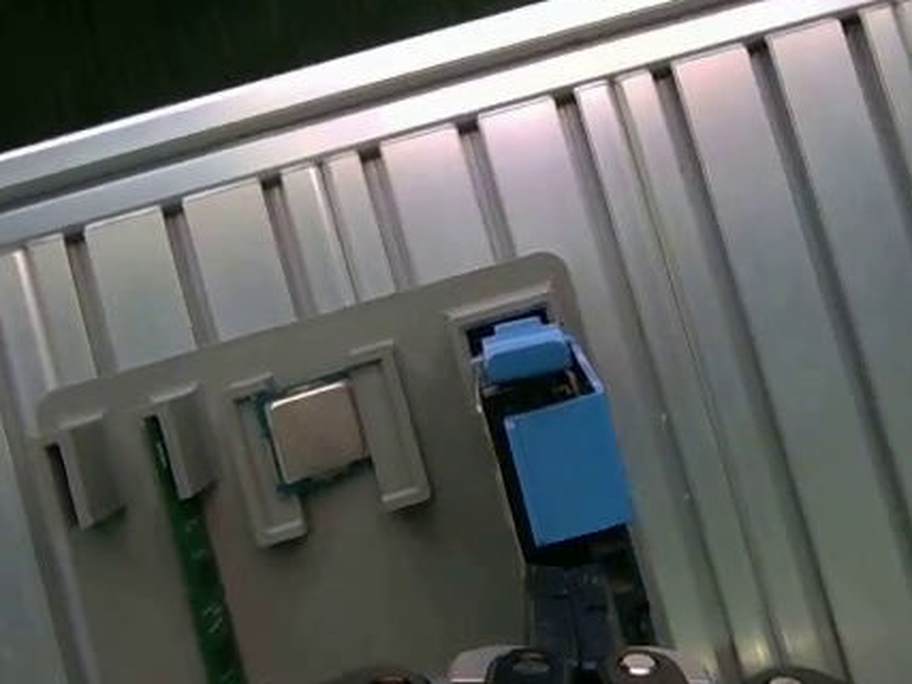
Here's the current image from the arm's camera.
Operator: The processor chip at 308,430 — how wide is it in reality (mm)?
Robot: 30 mm
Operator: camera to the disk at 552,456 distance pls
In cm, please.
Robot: 16.6 cm
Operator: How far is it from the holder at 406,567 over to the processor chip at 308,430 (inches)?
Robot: 2.5 in
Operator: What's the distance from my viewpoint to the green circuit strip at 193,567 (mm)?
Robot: 291 mm
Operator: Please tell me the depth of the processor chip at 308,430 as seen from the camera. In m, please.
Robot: 0.304 m
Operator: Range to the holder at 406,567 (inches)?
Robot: 12.3 in
